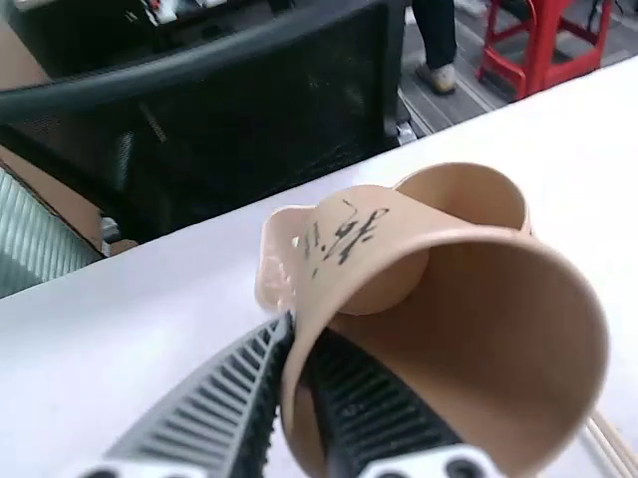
Prompt: Where along the depth axis is the spot at pixel <218, 461>, counting from the camera (centimetres)?
Response: 8.0 centimetres.

Prompt: In three-dimensional space, how far apart are the spot at pixel <609, 277> and the spot at pixel <7, 425> (centimetres)?
Response: 52.9 centimetres.

Prompt: Tell me how far into the scene the spot at pixel <600, 158> sits, measured from the camera. (Unit: centimetres)
Response: 41.5 centimetres.

Prompt: More than 5 centimetres between the camera and the spot at pixel <241, 438>? Answer yes or no.
Response: Yes.

Prompt: The spot at pixel <609, 277> nearer to the lens than the spot at pixel <7, 425>? Answer yes or no.
Response: Yes.

Prompt: camera to the spot at pixel <513, 123> distance pls
(Unit: centimetres)
Response: 46.6 centimetres.

